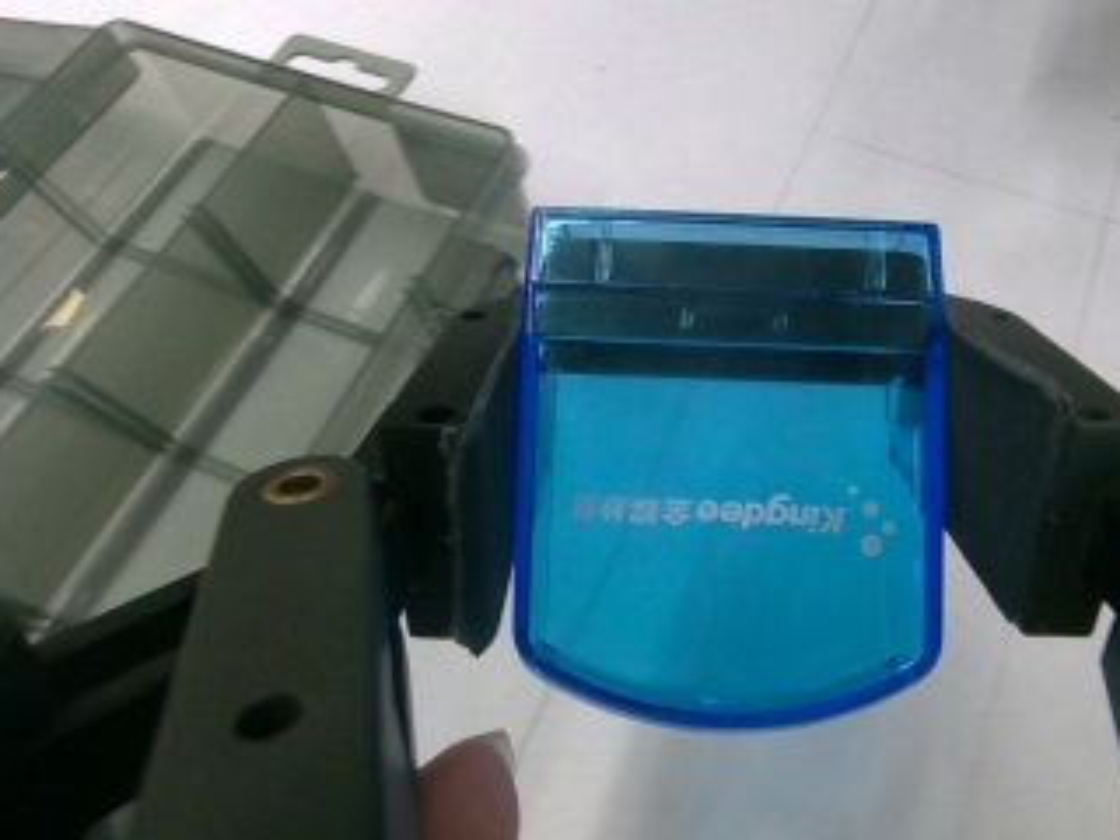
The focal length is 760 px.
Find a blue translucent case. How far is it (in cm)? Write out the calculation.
Position in the image: (729, 516)
Edges: (724, 726), (738, 219)
Size in the image = sqrt((738 - 724)^2 + (726 - 219)^2) = 507 px
Actual size: about 5.5 cm
Depth = focal length * actual size / size in the image = 760 * 5.5 / 507 = 8.2 cm
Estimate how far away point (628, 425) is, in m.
0.08
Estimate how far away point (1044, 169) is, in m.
0.23
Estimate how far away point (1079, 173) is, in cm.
23.4
